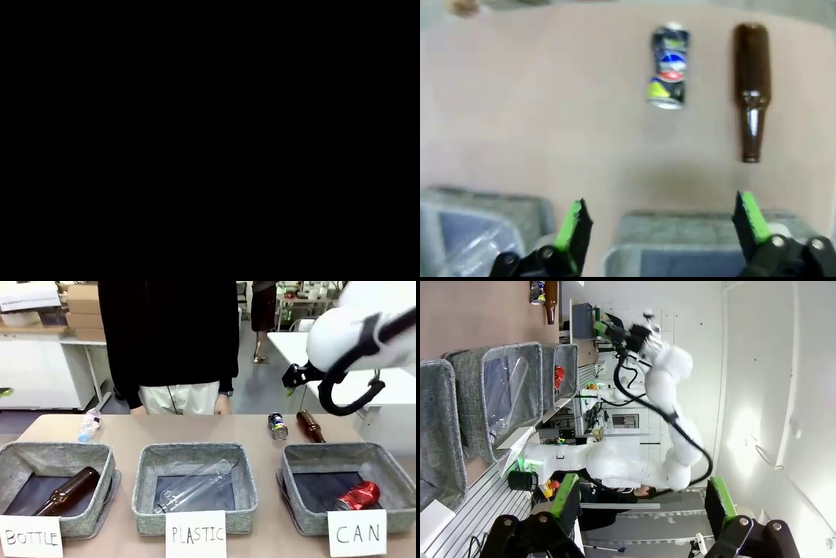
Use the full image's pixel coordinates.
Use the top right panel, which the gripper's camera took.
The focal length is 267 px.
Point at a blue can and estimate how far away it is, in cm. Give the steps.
Pixel: (669, 68)
Edges: (654, 64), (686, 66)
Span in pixels = sqrt((686 - 654)^2 + (66 - 64)^2) = 32 px
Actual span: about 4.3 cm
Distance from the camera = focal length * actual span / span in pixels = 267 * 4.3 / 32 = 35.9 cm
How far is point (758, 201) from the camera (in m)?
0.367
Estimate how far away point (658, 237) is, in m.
0.293
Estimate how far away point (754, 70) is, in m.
0.325
